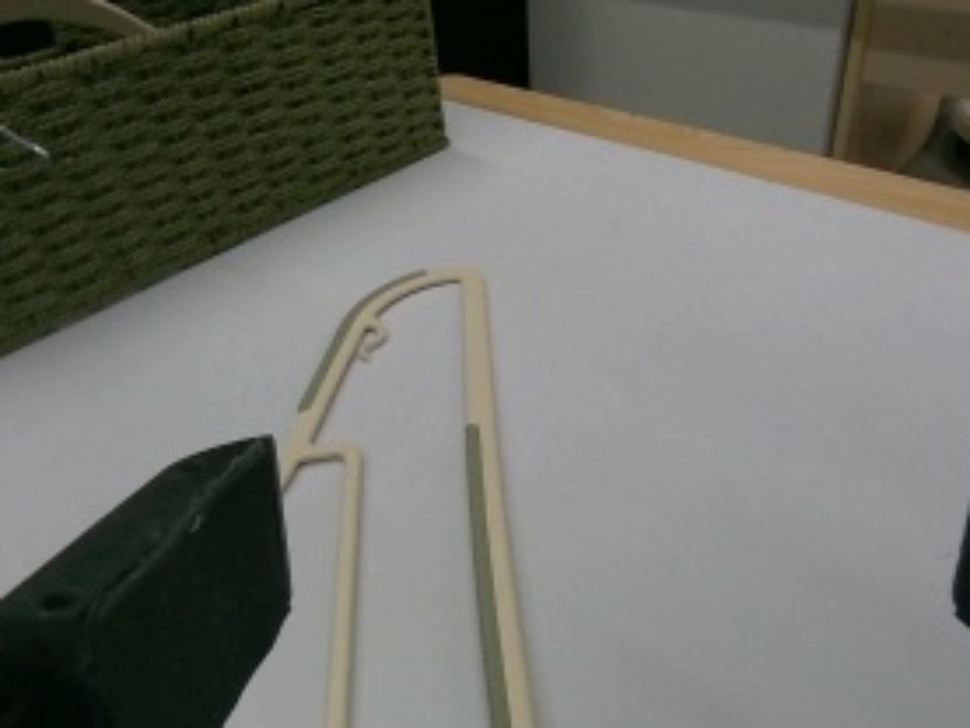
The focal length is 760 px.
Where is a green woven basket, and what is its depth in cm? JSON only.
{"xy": [211, 124], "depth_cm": 41.7}
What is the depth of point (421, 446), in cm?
31.3
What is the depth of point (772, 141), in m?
1.531
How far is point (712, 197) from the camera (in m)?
0.459
